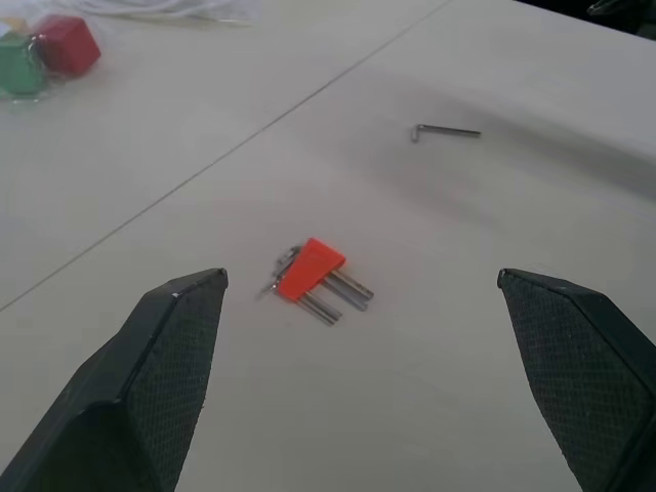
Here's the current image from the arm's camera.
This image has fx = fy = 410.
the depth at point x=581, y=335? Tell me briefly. The range from the camera to point x=581, y=335 is 7.1 cm.
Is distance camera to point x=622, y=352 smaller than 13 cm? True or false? True
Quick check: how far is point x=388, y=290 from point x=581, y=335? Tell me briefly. Taking depth into account, point x=388, y=290 and point x=581, y=335 are 19.7 cm apart.
